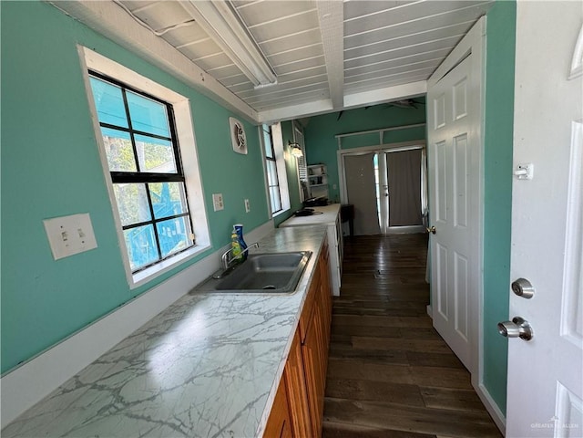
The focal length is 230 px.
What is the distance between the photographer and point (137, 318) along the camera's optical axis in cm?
93

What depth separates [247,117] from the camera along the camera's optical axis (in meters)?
2.12

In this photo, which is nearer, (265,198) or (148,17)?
(148,17)

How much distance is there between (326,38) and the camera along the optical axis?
1080 mm

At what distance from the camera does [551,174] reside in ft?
1.75

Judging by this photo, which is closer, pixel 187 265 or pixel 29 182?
pixel 29 182

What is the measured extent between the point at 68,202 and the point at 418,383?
205 centimetres

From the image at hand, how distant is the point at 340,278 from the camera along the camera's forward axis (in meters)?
2.99

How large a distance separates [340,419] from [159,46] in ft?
7.06

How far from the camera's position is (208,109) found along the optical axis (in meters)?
1.58

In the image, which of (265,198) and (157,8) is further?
(265,198)

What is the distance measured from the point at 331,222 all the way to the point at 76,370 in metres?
2.40

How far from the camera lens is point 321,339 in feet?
4.72

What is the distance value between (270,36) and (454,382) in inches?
90.4

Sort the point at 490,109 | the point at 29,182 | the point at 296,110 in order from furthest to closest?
the point at 296,110, the point at 490,109, the point at 29,182

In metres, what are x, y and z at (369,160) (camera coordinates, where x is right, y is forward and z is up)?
(1.78, 5.33, 1.35)

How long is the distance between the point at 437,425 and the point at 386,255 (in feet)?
9.81

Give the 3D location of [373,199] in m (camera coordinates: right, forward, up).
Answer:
(1.91, 5.45, 0.46)

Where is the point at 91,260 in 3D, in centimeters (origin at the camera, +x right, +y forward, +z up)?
(-69, 80, -14)

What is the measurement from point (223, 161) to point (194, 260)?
0.77 meters

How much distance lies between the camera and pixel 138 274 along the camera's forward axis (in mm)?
1052

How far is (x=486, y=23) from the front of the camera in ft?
3.61

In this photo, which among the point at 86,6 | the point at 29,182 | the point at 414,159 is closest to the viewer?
the point at 29,182
